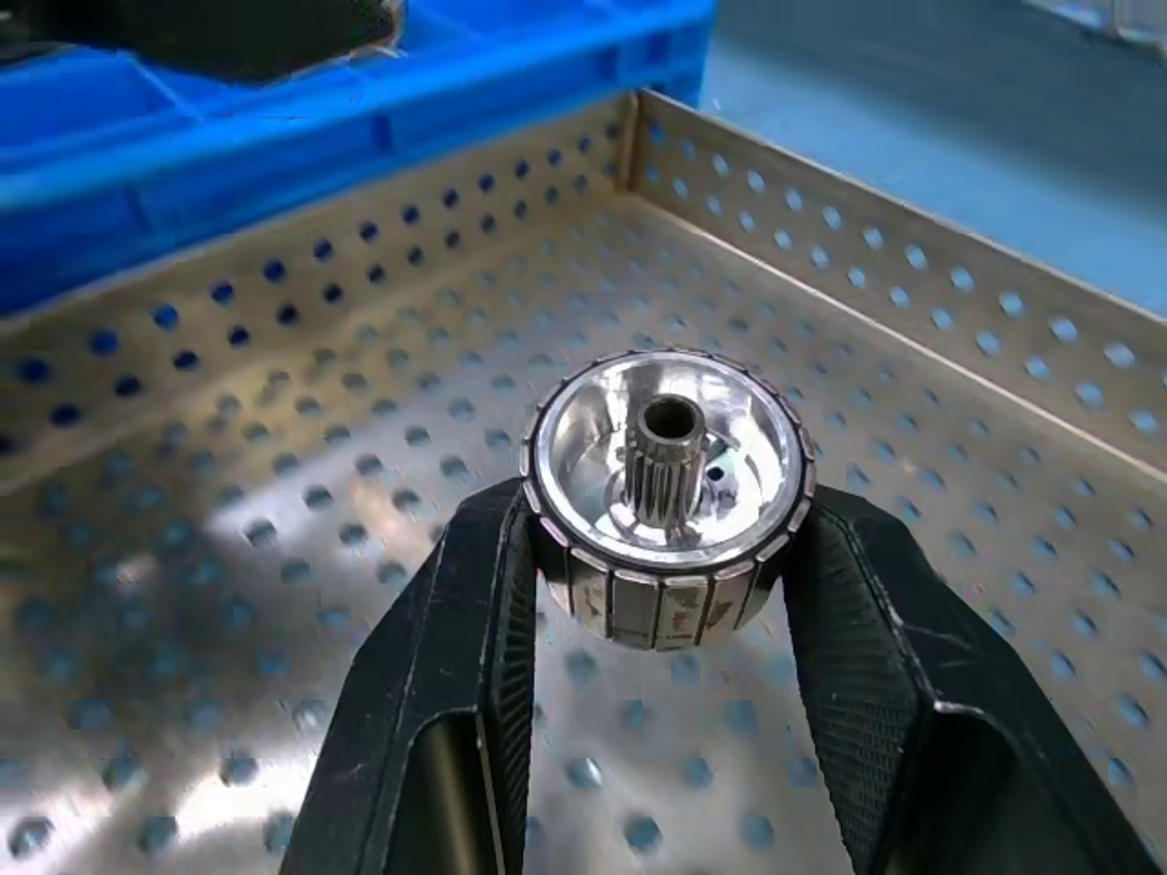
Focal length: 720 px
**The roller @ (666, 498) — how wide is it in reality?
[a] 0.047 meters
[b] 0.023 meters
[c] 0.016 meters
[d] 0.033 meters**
d

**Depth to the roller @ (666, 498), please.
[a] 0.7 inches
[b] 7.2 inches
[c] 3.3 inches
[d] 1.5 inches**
c

